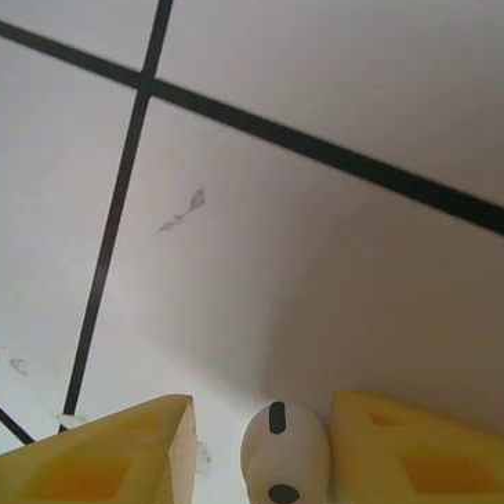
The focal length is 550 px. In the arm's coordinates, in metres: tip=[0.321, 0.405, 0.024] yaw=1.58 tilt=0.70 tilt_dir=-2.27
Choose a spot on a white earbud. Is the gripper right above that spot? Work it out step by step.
White earbud: at (286, 470)
Spot straight below the gripper: (265, 419)
Offset right in the picture ≈ 0.006 m
Offset up in the picture ≈ -0.005 m
Picture right, in the arm's axes = (cos(yaw), sin(yaw)) = (cos(1.58), sin(1.58)) = (-0.009, 1.000)
Picture up, in the arm's axes = (-sin(yaw), cos(yaw)) = (-1.000, -0.009)
Move = offset right × picture right + offset up × picture up = 0.006 × (-0.009, 1.000) + (-0.005) × (-1.000, -0.009) = (0.005, 0.006) m
New position = tip + move = (0.321, 0.405) + (0.005, 0.006) = (0.326, 0.411) m
Distance to move = √(0.005² + 0.006²) = 0.008 m
Lined up (within 0.02 m)? 0.008 < 0.02, so yes
